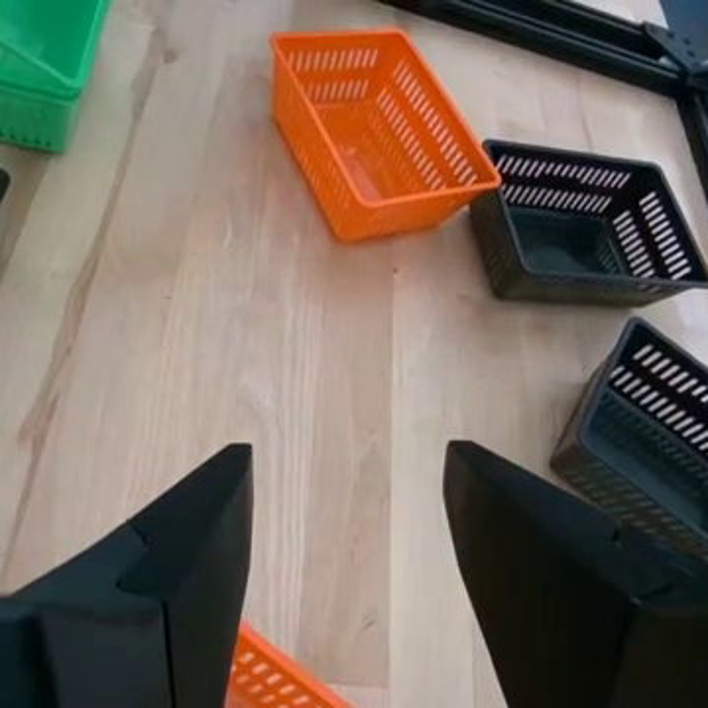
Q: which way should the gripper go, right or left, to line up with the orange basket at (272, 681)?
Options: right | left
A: left
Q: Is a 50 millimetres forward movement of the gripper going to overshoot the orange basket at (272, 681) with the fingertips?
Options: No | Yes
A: No
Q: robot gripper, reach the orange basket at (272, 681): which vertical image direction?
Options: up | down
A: down
